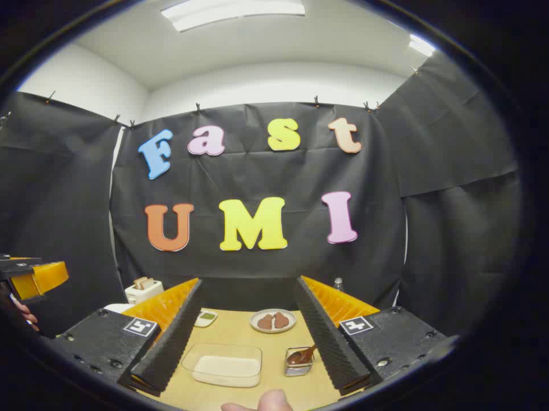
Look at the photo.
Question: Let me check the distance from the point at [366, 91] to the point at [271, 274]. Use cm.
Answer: Looks like 221 cm.

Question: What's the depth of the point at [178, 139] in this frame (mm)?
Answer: It's 1017 mm away.

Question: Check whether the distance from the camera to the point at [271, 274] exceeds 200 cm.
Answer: no

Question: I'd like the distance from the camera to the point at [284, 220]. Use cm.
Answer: The camera is 100 cm from the point at [284, 220].

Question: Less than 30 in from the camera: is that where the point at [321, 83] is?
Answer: no

